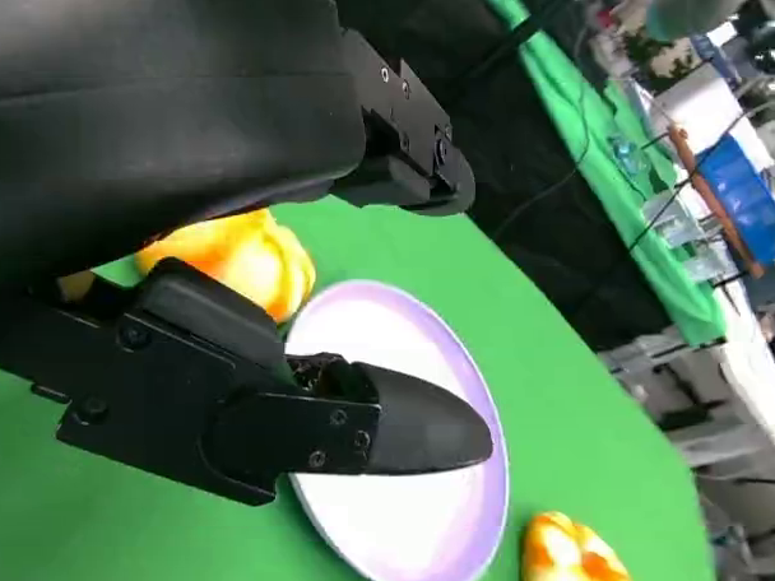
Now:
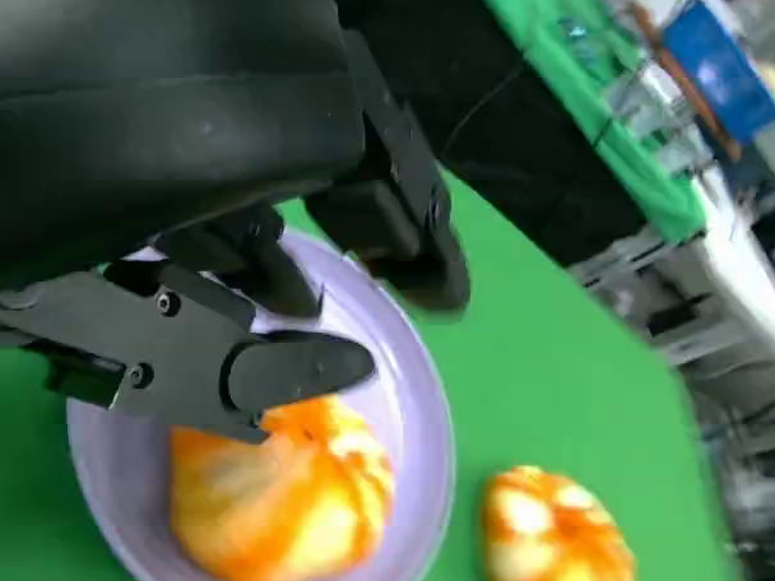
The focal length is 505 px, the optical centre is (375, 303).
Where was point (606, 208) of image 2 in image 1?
[634, 305]
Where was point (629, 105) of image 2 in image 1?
[664, 217]
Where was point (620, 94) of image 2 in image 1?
[657, 208]
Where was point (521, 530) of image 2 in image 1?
[555, 558]
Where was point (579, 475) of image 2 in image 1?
[602, 535]
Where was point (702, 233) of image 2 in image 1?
[722, 341]
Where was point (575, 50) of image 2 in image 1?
[621, 165]
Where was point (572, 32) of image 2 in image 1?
[619, 150]
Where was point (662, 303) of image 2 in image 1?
[675, 404]
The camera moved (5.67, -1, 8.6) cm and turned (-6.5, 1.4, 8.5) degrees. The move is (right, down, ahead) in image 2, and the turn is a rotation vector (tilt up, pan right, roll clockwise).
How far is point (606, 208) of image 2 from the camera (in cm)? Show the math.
In image 1: (634, 305)
Lens distortion: small
Without the rotation = (634, 305) rotated by (6.5, -1.4, -8.5) degrees = (614, 211)
Shift in x = 614 - 606 = 8 px, too small to triangulate
Estimated depth ≈ 86.6 cm
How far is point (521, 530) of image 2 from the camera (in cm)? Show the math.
In image 1: (555, 558)
Lens distortion: small
Without the rotation = (555, 558) rotated by (6.5, -1.4, -8.5) degrees = (563, 462)
Shift in y = 462 - 530 = -68 px
Pixels from centre = 462 - 303 = 159 px
Depth = (focal length · move down - pixels from centre · move ahead) / shift = (505 · (-1) - 159 · 8.6) / (-68) = (-505 - 1367.4) / (-68) = -1872.4 / (-68) = 27.5 cm
